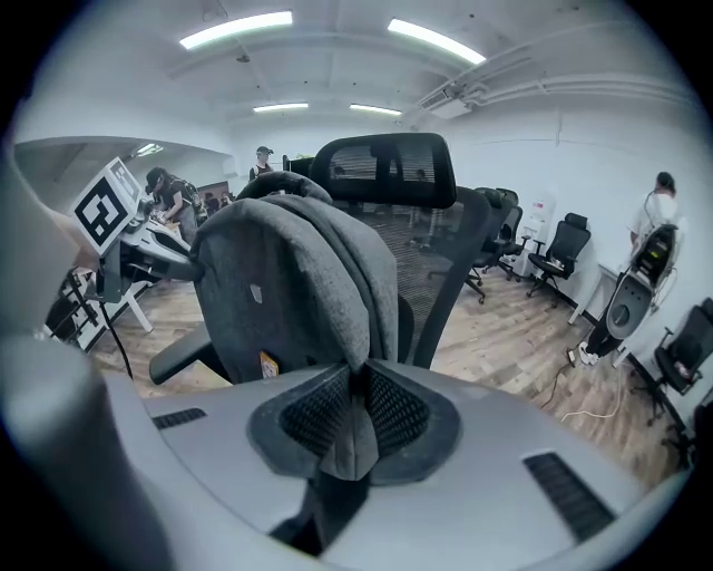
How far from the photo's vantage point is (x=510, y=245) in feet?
5.855

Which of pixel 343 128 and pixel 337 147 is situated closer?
pixel 337 147

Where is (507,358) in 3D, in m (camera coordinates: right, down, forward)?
(1.110, 0.591, 0.948)

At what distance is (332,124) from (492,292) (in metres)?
5.663

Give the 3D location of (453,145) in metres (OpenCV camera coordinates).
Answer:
(2.345, -3.328, 3.176)

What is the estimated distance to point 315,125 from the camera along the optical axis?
12.308 feet

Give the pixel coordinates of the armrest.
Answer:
(184,355)

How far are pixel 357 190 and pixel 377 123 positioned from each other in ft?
19.247

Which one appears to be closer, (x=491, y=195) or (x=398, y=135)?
(x=398, y=135)

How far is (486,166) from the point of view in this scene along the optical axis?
8.207 ft

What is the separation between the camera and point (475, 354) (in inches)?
40.55

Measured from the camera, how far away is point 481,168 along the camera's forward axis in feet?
8.595

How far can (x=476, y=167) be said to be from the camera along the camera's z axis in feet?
9.008

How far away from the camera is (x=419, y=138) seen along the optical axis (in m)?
0.322

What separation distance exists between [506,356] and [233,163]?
7096mm

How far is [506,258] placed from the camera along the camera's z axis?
2.256 m

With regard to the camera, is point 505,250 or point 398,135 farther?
point 505,250

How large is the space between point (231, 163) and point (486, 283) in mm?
6962
